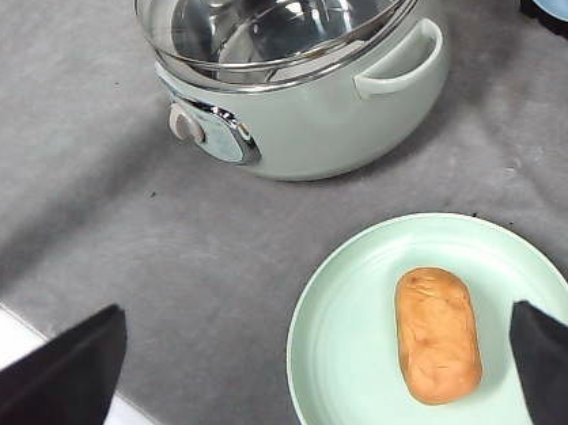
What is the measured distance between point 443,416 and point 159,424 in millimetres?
208

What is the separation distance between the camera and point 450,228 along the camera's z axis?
1.497ft

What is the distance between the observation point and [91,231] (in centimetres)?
59.3

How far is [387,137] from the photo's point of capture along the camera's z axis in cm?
48.2

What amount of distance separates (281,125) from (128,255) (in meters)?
0.20

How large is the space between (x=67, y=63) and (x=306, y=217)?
39.8cm

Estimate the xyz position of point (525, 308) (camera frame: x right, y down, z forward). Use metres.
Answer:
(0.047, 0.019, 0.120)

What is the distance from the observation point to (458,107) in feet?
1.75

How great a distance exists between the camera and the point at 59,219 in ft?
2.01

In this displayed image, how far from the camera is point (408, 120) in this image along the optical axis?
47.8 cm

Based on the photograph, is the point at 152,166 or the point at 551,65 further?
the point at 152,166

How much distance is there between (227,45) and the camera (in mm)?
561

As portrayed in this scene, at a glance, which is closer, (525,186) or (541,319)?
(541,319)

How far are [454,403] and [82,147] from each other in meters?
0.45

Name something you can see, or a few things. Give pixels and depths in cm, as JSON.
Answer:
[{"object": "grey cloth", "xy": [78, 166], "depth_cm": 64.6}, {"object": "green plate", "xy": [341, 395], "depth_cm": 43.2}, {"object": "potato", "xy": [438, 334], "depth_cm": 39.1}]

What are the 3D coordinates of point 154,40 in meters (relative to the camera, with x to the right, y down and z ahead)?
(-0.102, -0.136, 0.484)

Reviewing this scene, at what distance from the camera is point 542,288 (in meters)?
0.42

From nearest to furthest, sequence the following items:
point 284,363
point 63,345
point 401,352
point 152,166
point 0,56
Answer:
point 63,345 → point 401,352 → point 284,363 → point 152,166 → point 0,56
